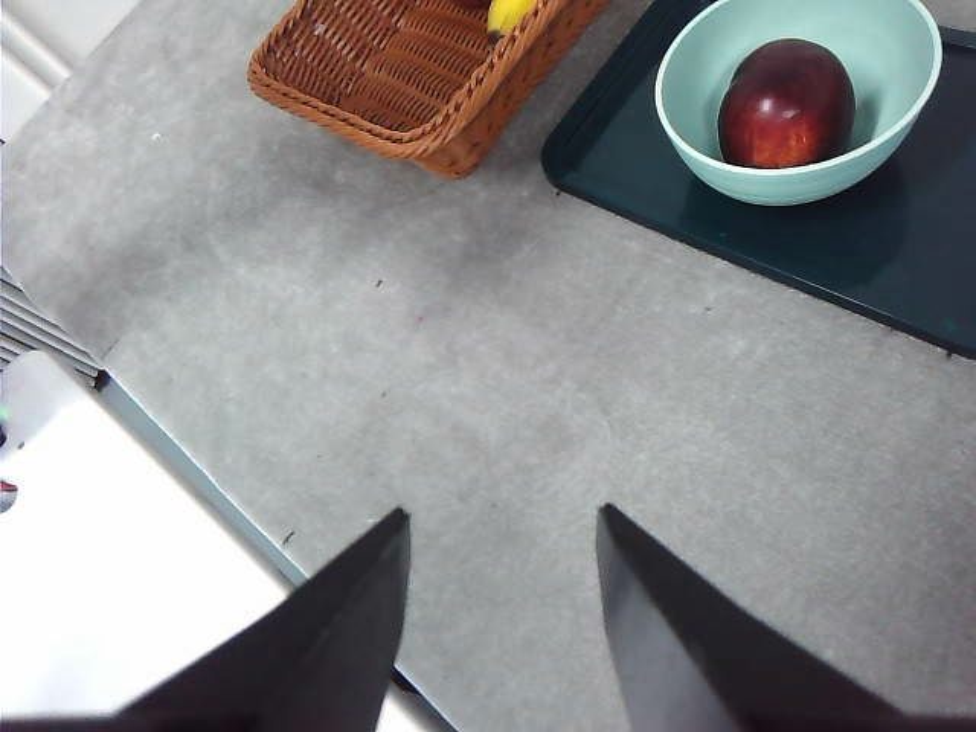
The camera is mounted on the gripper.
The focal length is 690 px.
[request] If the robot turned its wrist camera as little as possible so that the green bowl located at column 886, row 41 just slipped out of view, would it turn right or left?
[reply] left
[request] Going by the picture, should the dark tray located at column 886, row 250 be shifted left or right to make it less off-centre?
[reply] left
